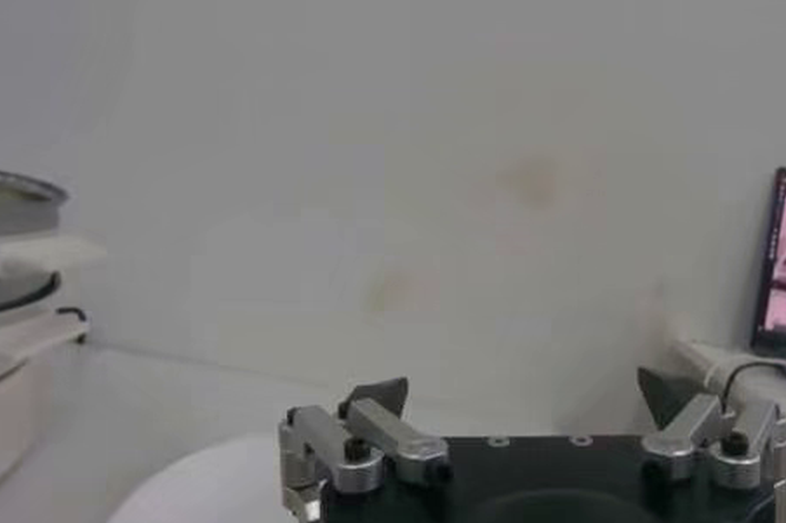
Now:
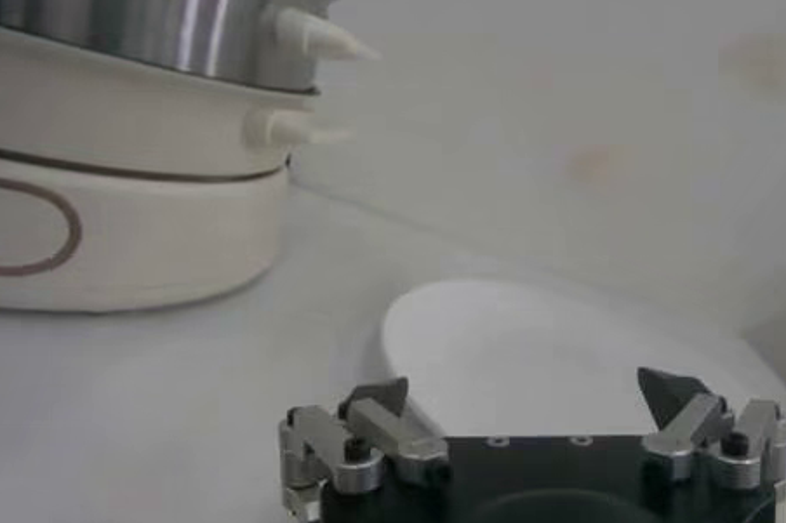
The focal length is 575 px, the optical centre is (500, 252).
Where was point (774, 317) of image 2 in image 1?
[581, 402]
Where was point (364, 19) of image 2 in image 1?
[151, 179]
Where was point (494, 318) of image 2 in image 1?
[268, 471]
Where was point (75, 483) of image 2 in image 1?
out of view
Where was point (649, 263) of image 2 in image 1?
[459, 370]
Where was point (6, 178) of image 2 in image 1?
out of view
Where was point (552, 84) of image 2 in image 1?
[341, 220]
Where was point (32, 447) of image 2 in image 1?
out of view
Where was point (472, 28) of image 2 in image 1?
[258, 177]
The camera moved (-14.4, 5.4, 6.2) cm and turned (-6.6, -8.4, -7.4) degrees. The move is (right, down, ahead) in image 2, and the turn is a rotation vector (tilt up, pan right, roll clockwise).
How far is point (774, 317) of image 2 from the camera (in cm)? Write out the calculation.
Same point in image 1: (581, 402)
Lens distortion: small
Corrected for the turn = (581, 402) rotated by (6.6, 8.4, 7.4) degrees = (650, 351)
Disparity in x = 650 - 774 = -124 px
Pixels from centre = 650 - 500 = 150 px
Depth = (focal length × move right - pixels from centre × move ahead) / disparity = (575 × (-14.4) - 150 × 6.2) / (-124) = (-8280 - 930) / (-124) = -9210 / (-124) = 74.3 cm
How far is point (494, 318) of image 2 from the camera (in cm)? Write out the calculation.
Same point in image 1: (268, 471)
Lens distortion: small
Corrected for the turn = (268, 471) rotated by (6.6, 8.4, 7.4) degrees = (347, 366)
Disparity in x = 347 - 494 = -147 px
Pixels from centre = 347 - 500 = -153 px
Depth = (focal length × move right - pixels from centre × move ahead) / disparity = (575 × (-14.4) - (-153) × 6.2) / (-147) = (-8280 - (-948.6)) / (-147) = -7331.4 / (-147) = 49.9 cm
